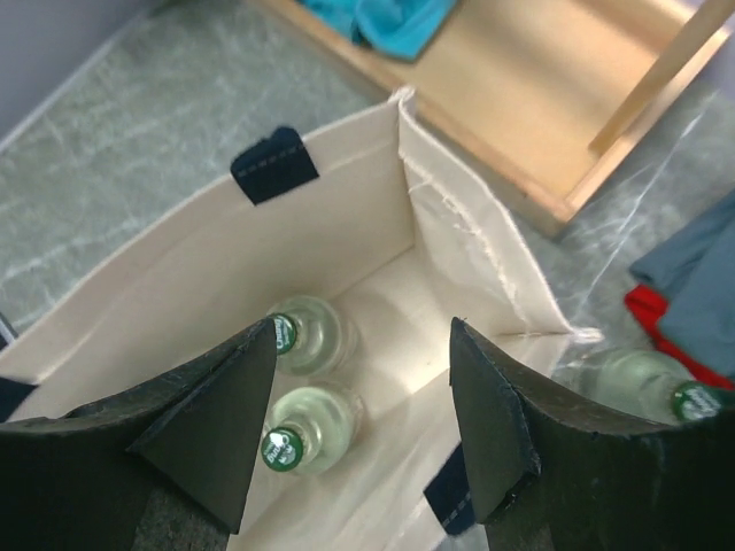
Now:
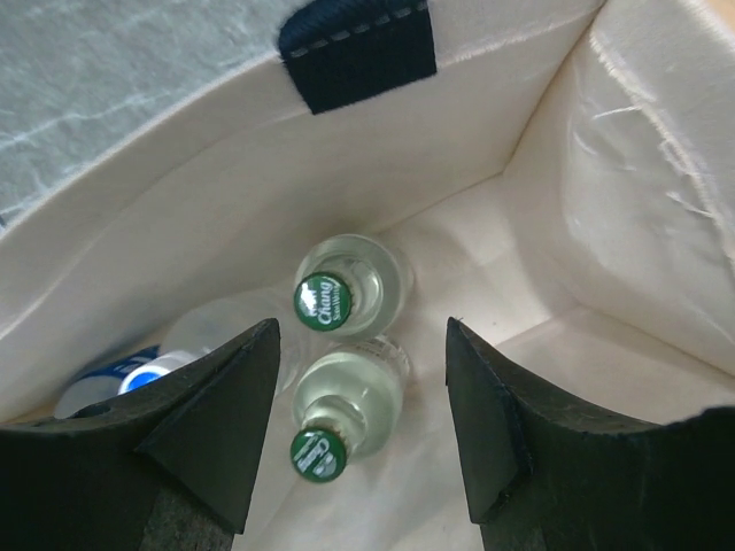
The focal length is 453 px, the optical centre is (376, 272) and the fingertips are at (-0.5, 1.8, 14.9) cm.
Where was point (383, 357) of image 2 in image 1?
[336, 392]
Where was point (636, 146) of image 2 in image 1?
[438, 203]
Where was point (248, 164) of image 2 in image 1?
[219, 242]
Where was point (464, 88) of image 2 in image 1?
[342, 185]
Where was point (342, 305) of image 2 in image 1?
[292, 335]
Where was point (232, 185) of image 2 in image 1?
[209, 257]
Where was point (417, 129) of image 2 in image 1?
[325, 212]
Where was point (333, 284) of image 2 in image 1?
[283, 320]
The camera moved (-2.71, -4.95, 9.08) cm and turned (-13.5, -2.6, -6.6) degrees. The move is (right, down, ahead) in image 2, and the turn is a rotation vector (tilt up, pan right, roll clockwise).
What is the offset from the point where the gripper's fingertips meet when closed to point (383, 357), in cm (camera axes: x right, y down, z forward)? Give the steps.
Same point in image 1: (336, 392)
Lens distortion: small
Without the rotation = (336, 392) rotated by (13.5, 2.6, 6.6) degrees = (351, 279)
Disparity in y = 279 - 357 = -78 px
Pixels from centre = 279 - 272 = 7 px
Depth = (focal length × move down - pixels from centre × move ahead) / disparity = (453 × (-4.95) - 7 × 9.08) / (-78) = (-2242.35 - 63.56) / (-78) = -2305.91 / (-78) = 29.6 cm
Right of the camera = (x - centre x) × depth / focal length = (383 - 376) × 29.6 / 453 = 0.5 cm
Down from the camera = (y - centre y) × depth / focal length = (357 - 272) × 29.6 / 453 = 5.6 cm
Offset = (right, down, depth) - fingertips = (0.5, 5.6, 29.6) - (-0.5, 1.8, 14.9) = (1.0, 3.8, 14.7) cm
Between the fingers? no
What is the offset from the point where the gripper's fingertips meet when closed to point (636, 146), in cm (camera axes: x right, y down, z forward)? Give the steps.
Same point in image 1: (438, 203)
Lens distortion: small
Without the rotation = (438, 203) rotated by (13.5, 2.6, 6.6) degrees = (478, 96)
Disparity in x = 478 - 636 = -158 px
Pixels from centre = 478 - 376 = 102 px
Depth = (focal length × move right - pixels from centre × move ahead) / disparity = (453 × (-2.71) - 102 × 9.08) / (-158) = (-1227.63 - 926.16) / (-158) = -2153.79 / (-158) = 13.6 cm
Right of the camera ≈ 7.9 cm
Down from the camera ≈ -3.9 cm
Offset = (right, down, depth) - fingertips = (7.9, -3.9, 13.6) - (-0.5, 1.8, 14.9) = (8.4, -5.7, -1.3) cm
Between the fingers? no
